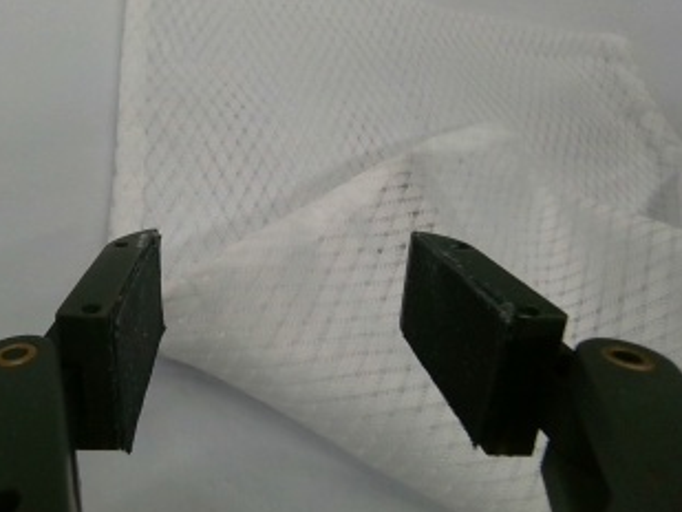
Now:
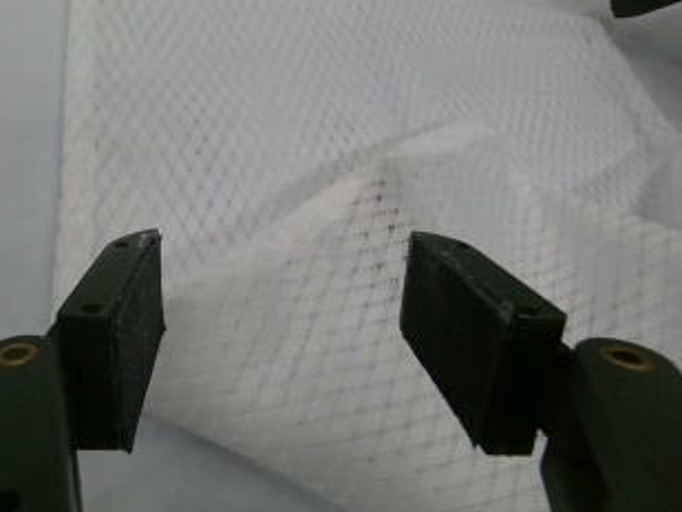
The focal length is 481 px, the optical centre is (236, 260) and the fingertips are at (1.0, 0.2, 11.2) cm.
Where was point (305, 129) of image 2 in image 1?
[335, 127]
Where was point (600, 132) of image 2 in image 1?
[612, 145]
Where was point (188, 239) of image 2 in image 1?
[227, 219]
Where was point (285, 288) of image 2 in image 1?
[318, 261]
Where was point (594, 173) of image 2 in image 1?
[605, 180]
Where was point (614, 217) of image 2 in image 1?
[624, 216]
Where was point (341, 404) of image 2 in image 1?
[356, 386]
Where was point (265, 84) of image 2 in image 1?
[299, 86]
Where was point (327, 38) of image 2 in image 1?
[356, 47]
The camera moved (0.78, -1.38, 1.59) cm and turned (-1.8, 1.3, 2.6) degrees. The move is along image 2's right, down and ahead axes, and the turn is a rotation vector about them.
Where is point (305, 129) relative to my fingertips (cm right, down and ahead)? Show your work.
Same point in image 1: (335, 127)
Lens distortion: small
Corrected for the turn = (335, 127) rotated by (1.8, -1.3, -2.6) degrees = (318, 107)
Shift in y = 107 - 129 = -22 px
Pixels from centre = 107 - 260 = -153 px
Depth = (focal length * move down - pixels from centre * move ahead) / shift = (481 * (-1.38) - (-153) * 1.59) / (-22) = (-663.78 - (-243.27)) / (-22) = -420.51 / (-22) = 19.1 cm
Right of the camera = (x - centre x) * depth / focal length = (305 - 236) * 19.1 / 481 = 2.7 cm
Down from the camera = (y - centre y) * depth / focal length = (129 - 260) * 19.1 / 481 = -5.2 cm
From the fingertips = (right, down, depth) - fingertips = (2.7, -5.2, 19.1) - (1.0, 0.2, 11.2) = (1.7, -5.4, 7.9) cm
Between the fingers? no
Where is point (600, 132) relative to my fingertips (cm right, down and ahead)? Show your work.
Same point in image 1: (612, 145)
Lens distortion: small
Corrected for the turn = (612, 145) rotated by (1.8, -1.3, -2.6) degrees = (592, 114)
Shift in y = 114 - 132 = -18 px
Pixels from centre = 114 - 260 = -146 px
Depth = (focal length * move down - pixels from centre * move ahead) / shift = (481 * (-1.38) - (-146) * 1.59) / (-18) = (-663.78 - (-232.14)) / (-18) = -431.64 / (-18) = 24.0 cm
Right of the camera ≈ 18.4 cm
Down from the camera ≈ -6.5 cm
From the fingertips = (right, down, depth) - fingertips = (18.4, -6.5, 24.0) - (1.0, 0.2, 11.2) = (17.4, -6.7, 12.8) cm
Between the fingers? no
